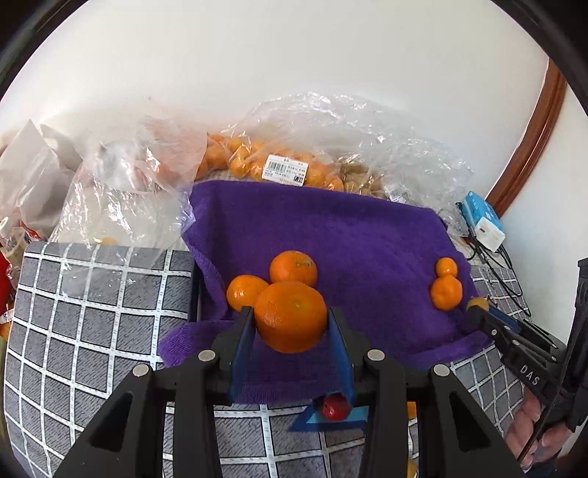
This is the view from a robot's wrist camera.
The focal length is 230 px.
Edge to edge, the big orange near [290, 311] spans 0.04 m.
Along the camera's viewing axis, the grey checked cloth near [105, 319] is 0.14 m out.
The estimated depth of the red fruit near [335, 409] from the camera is 0.14 m.
